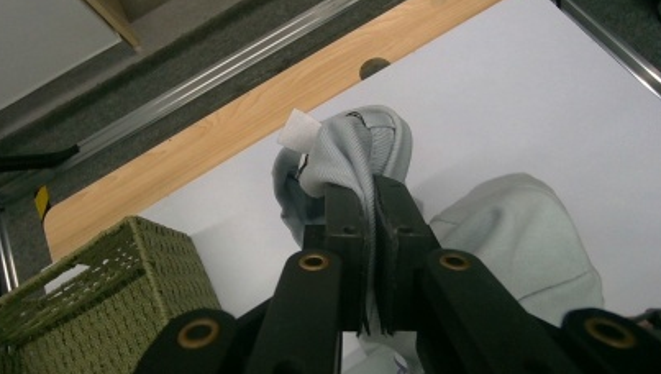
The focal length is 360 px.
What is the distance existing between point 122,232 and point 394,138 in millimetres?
346

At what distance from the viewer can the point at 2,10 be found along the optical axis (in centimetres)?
102.5

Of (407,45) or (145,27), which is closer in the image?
(407,45)

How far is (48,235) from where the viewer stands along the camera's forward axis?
524 mm

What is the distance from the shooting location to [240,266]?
44.6cm

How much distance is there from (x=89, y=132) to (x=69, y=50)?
0.941 feet

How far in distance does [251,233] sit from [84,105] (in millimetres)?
1230

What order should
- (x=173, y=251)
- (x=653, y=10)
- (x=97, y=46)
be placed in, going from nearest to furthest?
1. (x=173, y=251)
2. (x=653, y=10)
3. (x=97, y=46)

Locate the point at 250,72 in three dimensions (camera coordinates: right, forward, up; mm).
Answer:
(-277, 1220, 393)

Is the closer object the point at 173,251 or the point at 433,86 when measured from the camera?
the point at 173,251

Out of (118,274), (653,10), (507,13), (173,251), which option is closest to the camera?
(173,251)

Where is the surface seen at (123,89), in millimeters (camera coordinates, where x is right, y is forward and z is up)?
(-761, 1289, 359)

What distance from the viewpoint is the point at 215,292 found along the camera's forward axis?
17.40 inches

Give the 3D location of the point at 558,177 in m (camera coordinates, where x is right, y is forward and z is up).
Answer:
(0.264, 0.414, 0.010)

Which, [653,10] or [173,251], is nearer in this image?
[173,251]

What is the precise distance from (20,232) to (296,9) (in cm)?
123.1

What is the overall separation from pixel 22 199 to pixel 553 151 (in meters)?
1.590

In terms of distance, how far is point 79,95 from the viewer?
50.56 inches

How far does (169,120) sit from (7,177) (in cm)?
65.4

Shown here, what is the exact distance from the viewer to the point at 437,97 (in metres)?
0.465

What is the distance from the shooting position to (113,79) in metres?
1.299

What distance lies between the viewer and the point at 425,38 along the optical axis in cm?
51.0

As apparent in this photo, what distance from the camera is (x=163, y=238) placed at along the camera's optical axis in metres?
0.395
